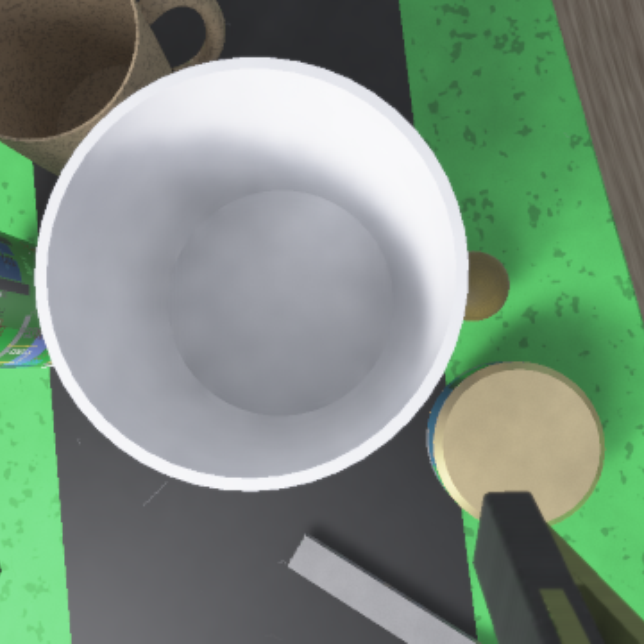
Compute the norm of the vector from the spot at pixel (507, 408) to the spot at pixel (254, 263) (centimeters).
15.6
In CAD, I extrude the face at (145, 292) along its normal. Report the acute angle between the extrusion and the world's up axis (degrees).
81
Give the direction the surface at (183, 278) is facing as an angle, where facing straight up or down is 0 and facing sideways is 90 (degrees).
1
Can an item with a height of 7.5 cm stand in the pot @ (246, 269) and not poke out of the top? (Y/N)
Y
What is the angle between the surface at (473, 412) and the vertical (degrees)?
90
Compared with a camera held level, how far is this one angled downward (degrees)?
86
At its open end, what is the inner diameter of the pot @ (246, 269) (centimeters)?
15.1
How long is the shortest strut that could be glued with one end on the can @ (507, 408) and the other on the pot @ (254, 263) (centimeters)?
2.9
